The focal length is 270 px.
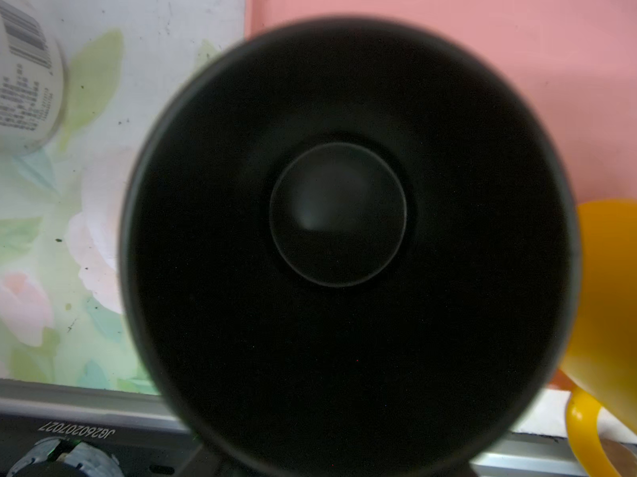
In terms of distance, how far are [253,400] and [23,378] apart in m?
0.20

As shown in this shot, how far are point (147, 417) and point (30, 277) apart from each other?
0.10 metres

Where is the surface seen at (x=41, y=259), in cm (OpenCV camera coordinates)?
(-15.5, 1.1, 15.6)

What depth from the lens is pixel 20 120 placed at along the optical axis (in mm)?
124

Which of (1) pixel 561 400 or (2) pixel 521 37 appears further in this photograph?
(1) pixel 561 400

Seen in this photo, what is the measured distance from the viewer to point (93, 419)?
0.568ft

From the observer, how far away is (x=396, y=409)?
66mm

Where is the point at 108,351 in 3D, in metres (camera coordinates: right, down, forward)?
(-0.123, 0.062, 0.165)

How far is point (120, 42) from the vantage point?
0.13m

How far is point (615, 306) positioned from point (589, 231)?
32 mm

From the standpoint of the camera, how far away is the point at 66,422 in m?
0.18

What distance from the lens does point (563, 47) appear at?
12.0 cm

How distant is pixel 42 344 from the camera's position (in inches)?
6.54

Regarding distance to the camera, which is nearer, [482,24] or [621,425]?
[482,24]

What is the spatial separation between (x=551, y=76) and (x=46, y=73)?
23.8cm

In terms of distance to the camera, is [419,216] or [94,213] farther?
[94,213]

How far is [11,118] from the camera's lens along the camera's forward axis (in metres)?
0.12

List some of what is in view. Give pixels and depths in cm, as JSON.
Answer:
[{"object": "black mug", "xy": [338, 215], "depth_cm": 12.9}]
